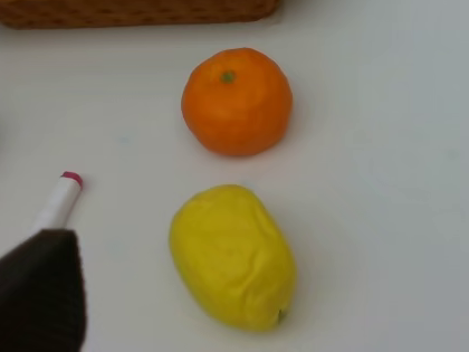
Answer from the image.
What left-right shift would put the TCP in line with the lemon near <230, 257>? 0.047 m to the left.
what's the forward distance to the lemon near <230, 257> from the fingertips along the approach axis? Roughly 0.187 m.
